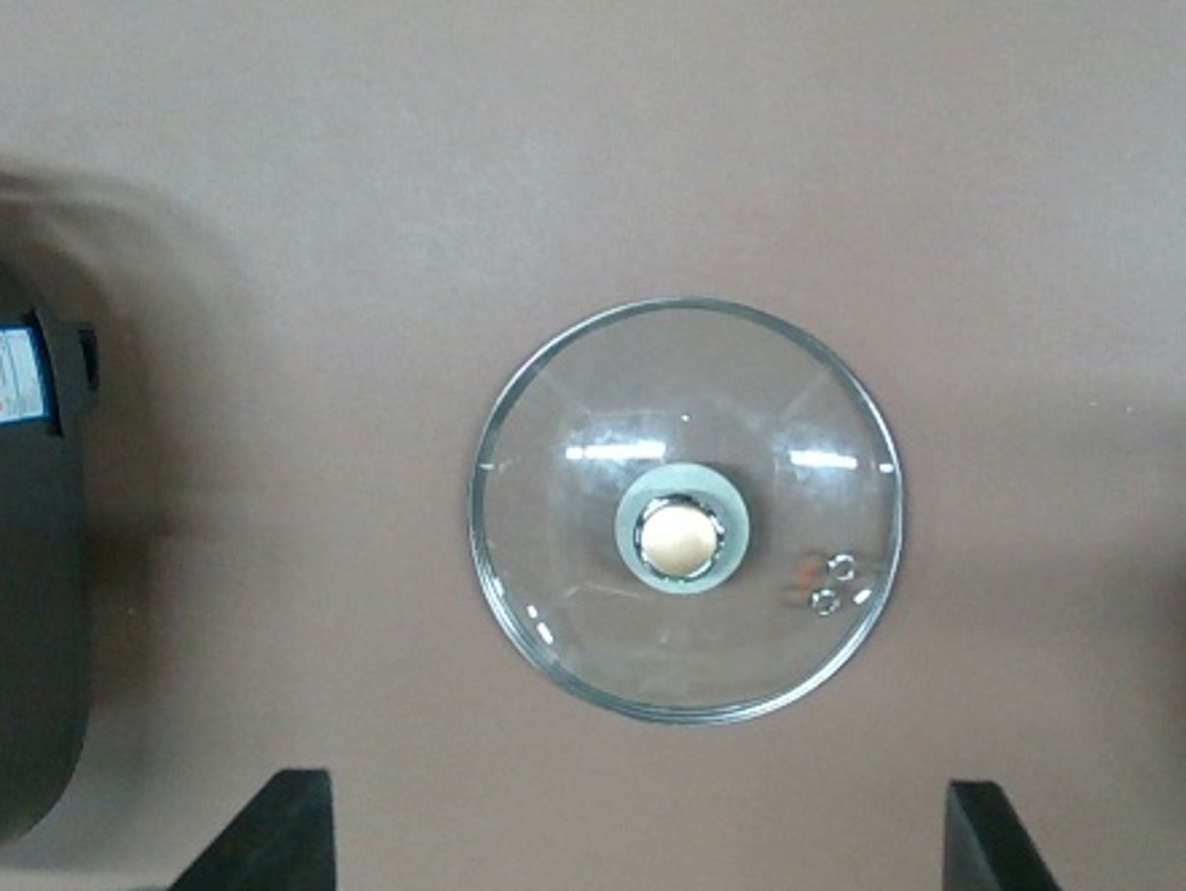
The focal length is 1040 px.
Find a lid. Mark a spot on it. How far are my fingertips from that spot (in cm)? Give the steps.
Where the fingertips would meet: pixel (640, 836), depth ≈ 16.4 cm
Lid: pixel (682, 508), depth ≈ 52.2 cm
Ahead = object depth - fingertip depth = 52.2 - 16.4 = 35.8 cm
Right of the fingertips ≈ -0.1 cm
Down from the fingertips ≈ -3.0 cm
Distance = √(ahead² + right² + down²) = √(35.8² + (-0.1)² + (-3.0)²) = 35.9 cm
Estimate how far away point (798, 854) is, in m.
0.602
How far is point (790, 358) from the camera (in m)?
0.566
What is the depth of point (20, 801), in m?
0.521
